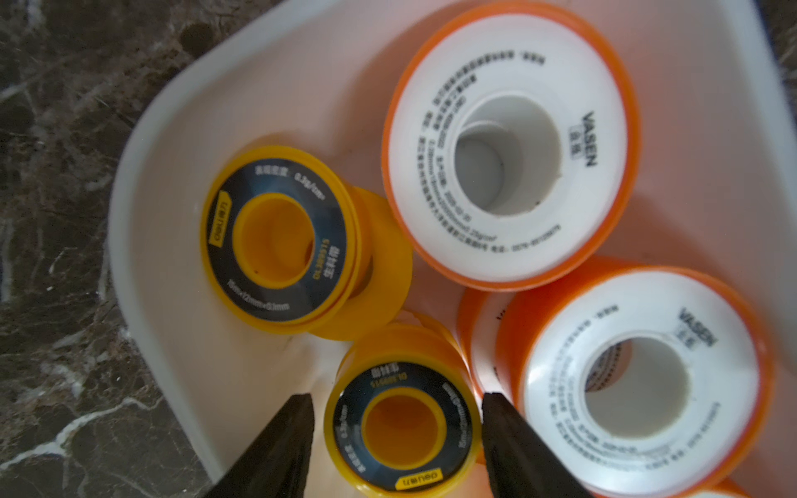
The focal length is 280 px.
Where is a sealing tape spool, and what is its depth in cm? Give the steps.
Position in the image: (532, 223)
Opposite edges: (382, 146), (639, 146)
Apparent size = 639 - 382 = 257 px
Physical size: about 7.3 cm
Distance = focal length * physical size / apparent size = 280 * 7.3 / 257 = 8.0 cm
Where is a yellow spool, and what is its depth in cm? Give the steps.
Position in the image: (402, 424)
Opposite edges: (324, 433), (472, 393)
Apparent size = sqrt((472 - 324)^2 + (433 - 393)^2) = 153 px
Physical size: about 5.2 cm
Distance = focal length * physical size / apparent size = 280 * 5.2 / 153 = 9.5 cm
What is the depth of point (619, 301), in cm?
8.2
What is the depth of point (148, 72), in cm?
13.0
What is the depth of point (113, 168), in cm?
13.6
